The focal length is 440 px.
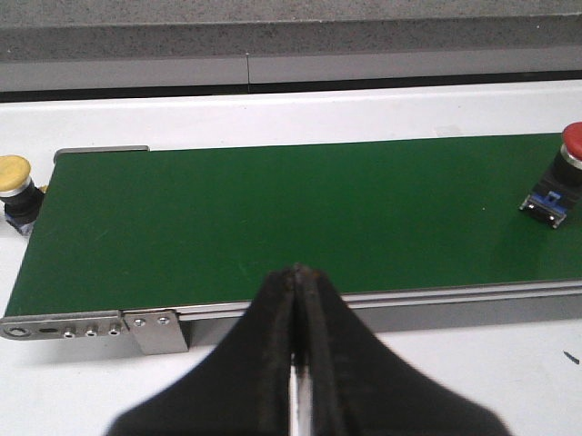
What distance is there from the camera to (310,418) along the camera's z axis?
0.078 meters

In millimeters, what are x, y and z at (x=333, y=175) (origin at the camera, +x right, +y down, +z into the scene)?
(35, -19, 373)

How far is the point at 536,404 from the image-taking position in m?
0.325

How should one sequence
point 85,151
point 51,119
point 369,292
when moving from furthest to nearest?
point 51,119 > point 85,151 > point 369,292

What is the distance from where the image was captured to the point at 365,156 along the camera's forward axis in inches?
15.31

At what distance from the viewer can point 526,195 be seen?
1.196 feet

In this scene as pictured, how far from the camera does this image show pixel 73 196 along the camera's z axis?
1.154ft

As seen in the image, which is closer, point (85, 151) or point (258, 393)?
point (258, 393)

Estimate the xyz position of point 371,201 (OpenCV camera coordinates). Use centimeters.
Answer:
(6.4, 0.3, 35.6)

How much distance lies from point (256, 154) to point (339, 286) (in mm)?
142

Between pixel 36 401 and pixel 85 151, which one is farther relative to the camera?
pixel 85 151

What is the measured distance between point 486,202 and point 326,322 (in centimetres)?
31.4

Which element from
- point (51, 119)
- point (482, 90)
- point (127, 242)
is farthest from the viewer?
point (482, 90)

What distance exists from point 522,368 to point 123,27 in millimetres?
476

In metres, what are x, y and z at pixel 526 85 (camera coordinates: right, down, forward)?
(0.295, -0.141, 0.563)

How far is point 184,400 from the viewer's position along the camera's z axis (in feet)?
0.200

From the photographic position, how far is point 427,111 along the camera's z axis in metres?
0.529

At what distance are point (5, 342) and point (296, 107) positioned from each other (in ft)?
1.192

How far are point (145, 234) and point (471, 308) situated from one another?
269mm

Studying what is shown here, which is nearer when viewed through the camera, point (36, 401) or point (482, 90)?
point (36, 401)

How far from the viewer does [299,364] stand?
105 millimetres

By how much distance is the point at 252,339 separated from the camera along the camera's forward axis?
0.259ft

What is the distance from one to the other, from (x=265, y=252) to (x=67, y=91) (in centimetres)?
35.7
